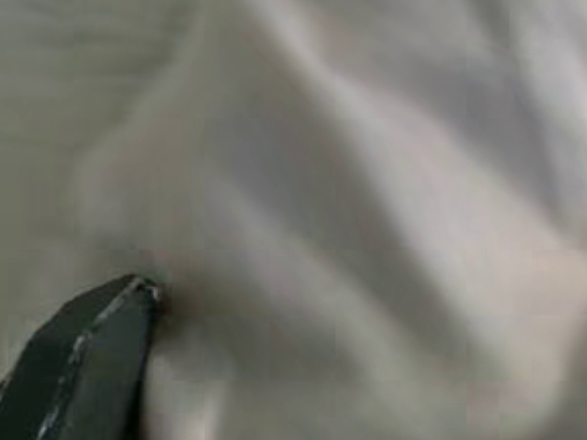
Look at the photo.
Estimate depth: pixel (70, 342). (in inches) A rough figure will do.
approx. 3 in
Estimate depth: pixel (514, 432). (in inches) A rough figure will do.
approx. 4 in
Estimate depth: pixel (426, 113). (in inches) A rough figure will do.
approx. 4 in
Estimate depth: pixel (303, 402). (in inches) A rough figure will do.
approx. 4 in
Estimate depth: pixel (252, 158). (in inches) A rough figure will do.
approx. 4 in
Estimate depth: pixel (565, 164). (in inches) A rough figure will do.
approx. 4 in
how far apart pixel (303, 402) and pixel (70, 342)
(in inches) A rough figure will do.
approx. 1 in
